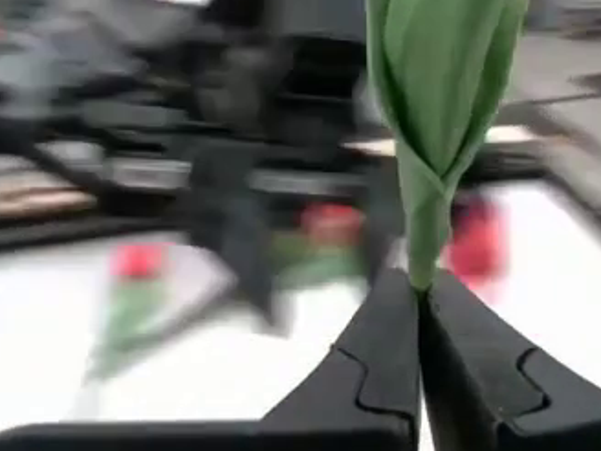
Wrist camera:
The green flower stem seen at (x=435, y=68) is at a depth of 0.085 m.
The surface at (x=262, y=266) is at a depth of 0.226 m.
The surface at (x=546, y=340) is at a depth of 0.497 m.
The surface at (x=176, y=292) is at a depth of 0.605 m.
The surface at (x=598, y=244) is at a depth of 0.608 m.
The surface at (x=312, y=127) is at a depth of 0.272 m.
